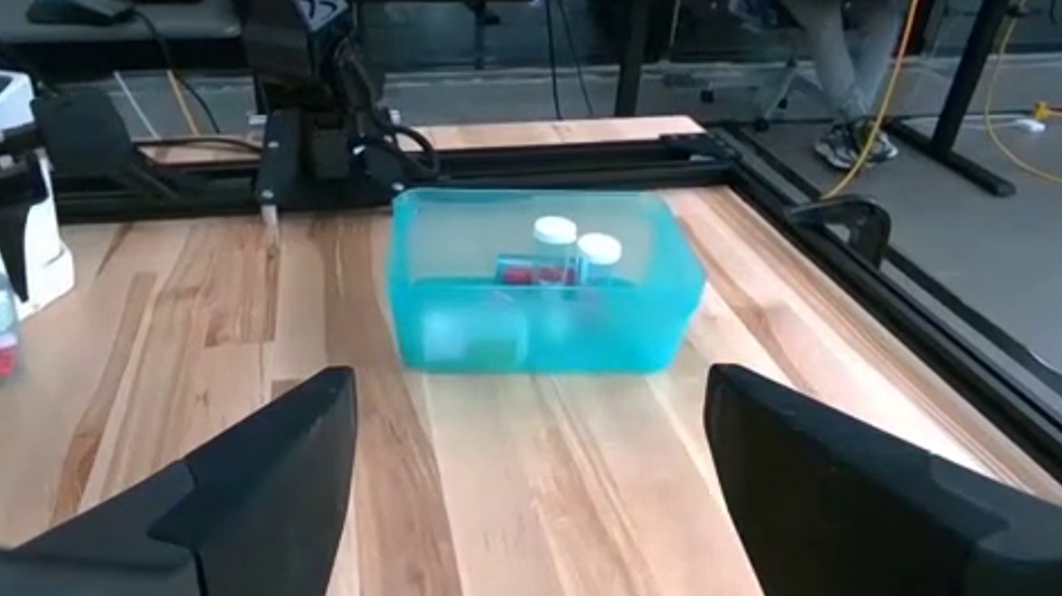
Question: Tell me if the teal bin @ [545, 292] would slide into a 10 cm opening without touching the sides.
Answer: No

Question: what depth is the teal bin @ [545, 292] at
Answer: Estimated at 40.4 cm.

